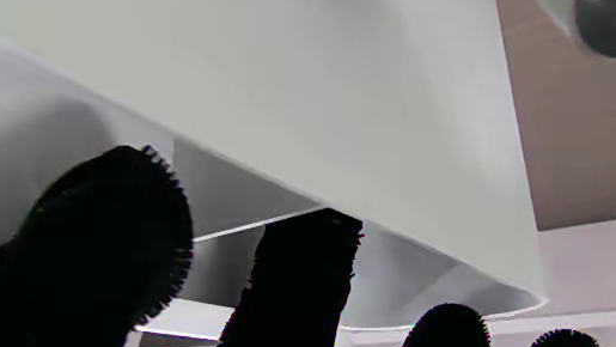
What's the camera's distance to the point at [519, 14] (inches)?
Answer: 8.0in
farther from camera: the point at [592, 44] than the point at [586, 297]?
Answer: no
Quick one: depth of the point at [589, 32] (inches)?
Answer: 2.7in
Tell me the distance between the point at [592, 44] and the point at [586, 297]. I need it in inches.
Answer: 14.1in
